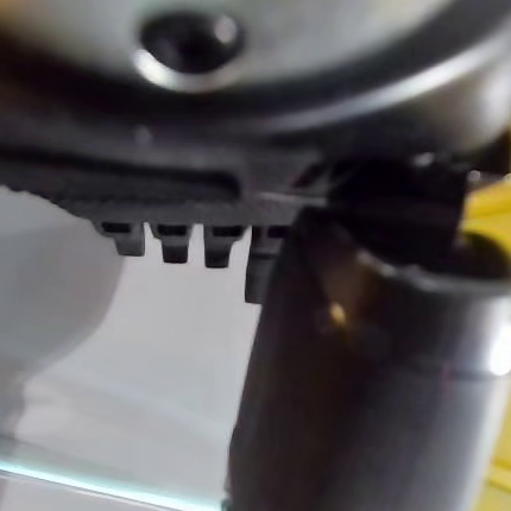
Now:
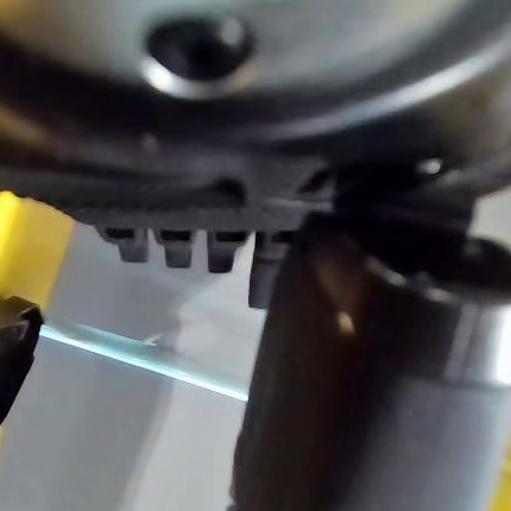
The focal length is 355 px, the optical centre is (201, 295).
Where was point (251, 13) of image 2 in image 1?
moved
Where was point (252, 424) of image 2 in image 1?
on the gripper
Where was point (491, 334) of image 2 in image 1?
moved
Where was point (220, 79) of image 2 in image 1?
moved
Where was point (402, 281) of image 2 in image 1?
on the gripper
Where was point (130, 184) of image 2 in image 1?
on the gripper
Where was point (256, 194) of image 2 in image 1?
on the gripper
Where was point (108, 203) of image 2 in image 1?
on the gripper
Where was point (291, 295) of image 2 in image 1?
on the gripper
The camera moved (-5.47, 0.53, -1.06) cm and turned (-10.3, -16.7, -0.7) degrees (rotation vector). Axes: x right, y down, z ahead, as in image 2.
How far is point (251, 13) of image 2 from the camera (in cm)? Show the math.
In image 1: it moved, so can't triangulate
Depth by eye ≈ 4.0 cm
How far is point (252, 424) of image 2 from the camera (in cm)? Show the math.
In image 1: it moves with the camera, so can't triangulate
Depth by eye ≈ 6.0 cm
